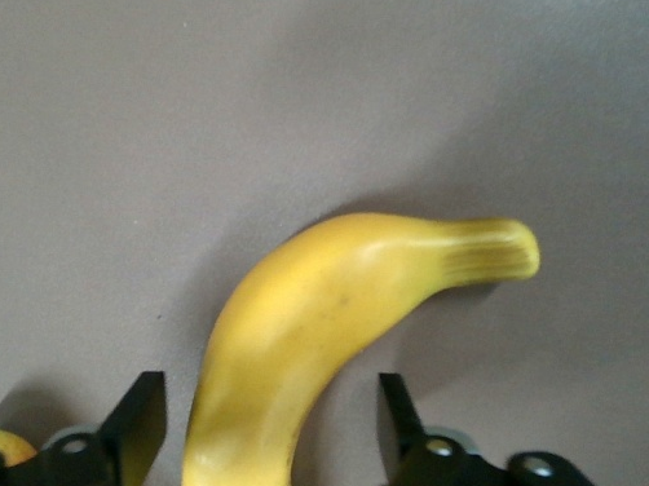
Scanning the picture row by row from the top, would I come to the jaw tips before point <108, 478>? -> Yes.
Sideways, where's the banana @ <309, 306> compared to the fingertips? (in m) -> Right: 0.013 metres.
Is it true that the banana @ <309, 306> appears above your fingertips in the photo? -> Yes.
